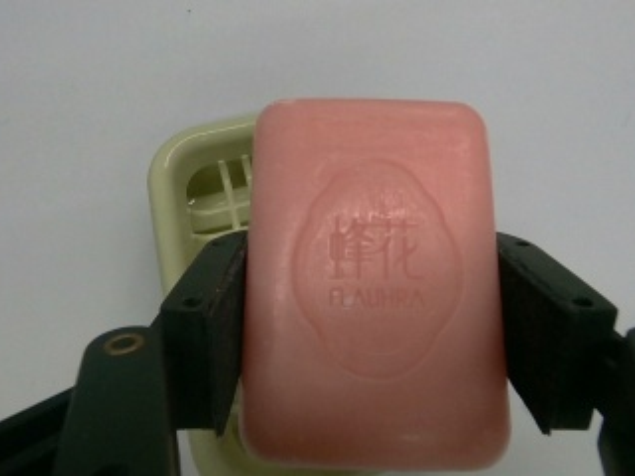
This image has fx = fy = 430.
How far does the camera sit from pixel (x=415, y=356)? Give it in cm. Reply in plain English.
From the lens, pixel (x=415, y=356) is about 8cm away.
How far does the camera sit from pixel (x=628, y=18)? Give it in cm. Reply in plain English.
From the lens, pixel (x=628, y=18) is about 22cm away.
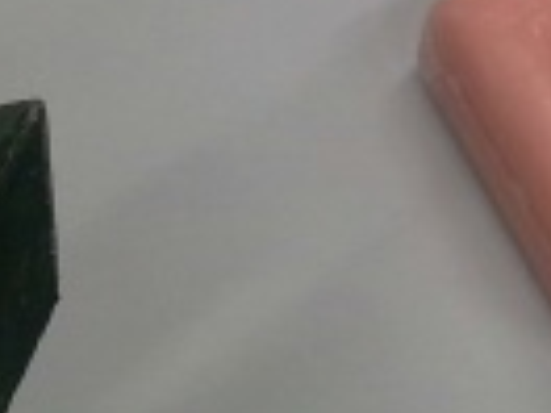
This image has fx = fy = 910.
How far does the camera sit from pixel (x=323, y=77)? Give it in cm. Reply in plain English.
From the lens, pixel (x=323, y=77) is about 20cm away.
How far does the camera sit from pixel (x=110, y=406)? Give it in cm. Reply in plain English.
From the lens, pixel (x=110, y=406) is about 17cm away.
